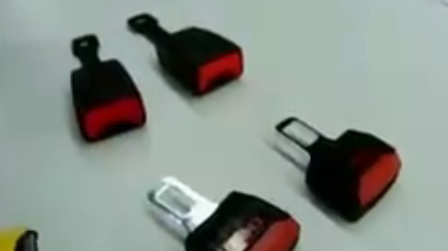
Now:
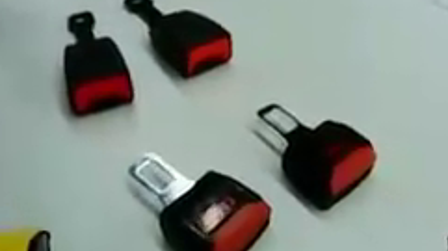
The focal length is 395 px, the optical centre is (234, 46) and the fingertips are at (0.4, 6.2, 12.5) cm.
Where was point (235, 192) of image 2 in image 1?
[261, 211]
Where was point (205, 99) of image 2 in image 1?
[219, 116]
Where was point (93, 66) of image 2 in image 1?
[102, 89]
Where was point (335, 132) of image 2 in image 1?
[358, 142]
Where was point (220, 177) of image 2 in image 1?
[244, 197]
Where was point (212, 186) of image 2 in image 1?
[237, 207]
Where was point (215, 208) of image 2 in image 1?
[243, 230]
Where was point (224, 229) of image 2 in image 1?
out of view
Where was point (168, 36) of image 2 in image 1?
[176, 54]
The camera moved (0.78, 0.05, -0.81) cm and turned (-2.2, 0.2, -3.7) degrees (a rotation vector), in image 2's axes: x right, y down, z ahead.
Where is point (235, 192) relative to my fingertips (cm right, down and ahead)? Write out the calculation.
Same point in image 1: (261, 211)
Lens distortion: too large to triangulate
Depth by eye ~ 20.9 cm
Right of the camera ~ 0.1 cm
Down from the camera ~ 8.1 cm
From the fingertips = (right, down, depth) - fingertips = (0.1, 8.1, 20.9) - (0.4, 6.2, 12.5) = (-0.3, 1.9, 8.4) cm
Between the fingers? no
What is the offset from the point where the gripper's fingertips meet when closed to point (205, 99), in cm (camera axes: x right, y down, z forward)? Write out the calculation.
Same point in image 1: (219, 116)
Lens distortion: small
With the camera's turn undone = (219, 116) rotated by (2.2, -0.2, 3.7) degrees = (214, 99)
Parallax in x = 214 - 205 = 9 px, too small to triangulate
Depth by eye ~ 31.5 cm
Right of the camera = (x - centre x) * depth / focal length = (205 - 234) * 31.5 / 395 = -2.3 cm
Down from the camera = (y - centre y) * depth / focal length = (99 - 46) * 31.5 / 395 = 4.2 cm
From the fingertips = (right, down, depth) - fingertips = (-2.3, 4.2, 31.5) - (0.4, 6.2, 12.5) = (-2.7, -2.0, 19.0) cm
Between the fingers? no
